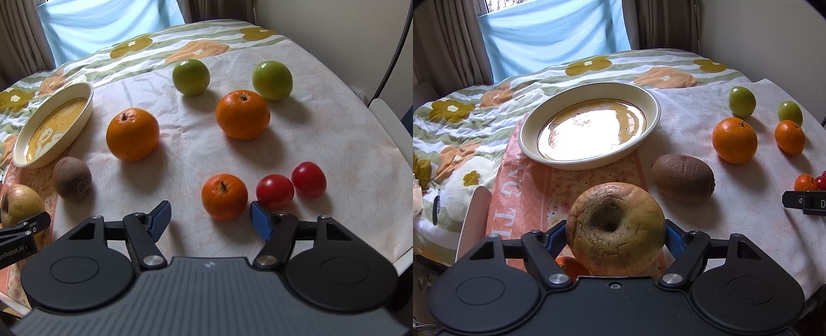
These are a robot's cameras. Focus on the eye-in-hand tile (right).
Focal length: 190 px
Give me the depth of the brown kiwi at [683, 178]. [centimeters] -> roughly 16.8 cm
whether the small mandarin at [570, 266] is farther from the viewer than the orange patterned cloth at [527, 191]
Reply YES or NO. -> NO
Report the depth difference of the cream oval dish at [589, 129] with respect to the wrinkled yellow-brown apple at [616, 228]. [centimeters] -> roughly 15.7 cm
what depth is the flowered quilt at [465, 116] at
[centimeters] -> roughly 78.6 cm
